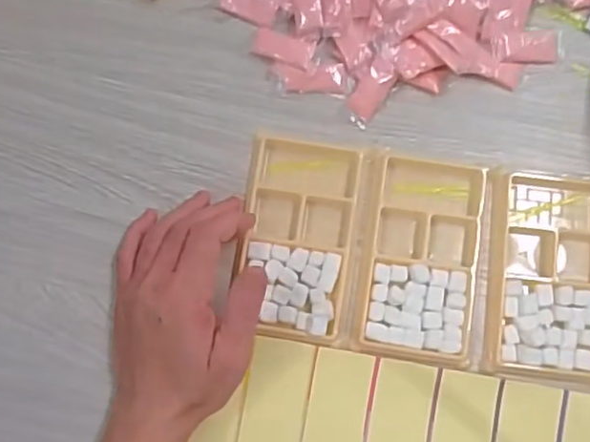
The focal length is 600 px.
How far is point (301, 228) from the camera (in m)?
0.389
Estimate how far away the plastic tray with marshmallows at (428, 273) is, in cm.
39.3
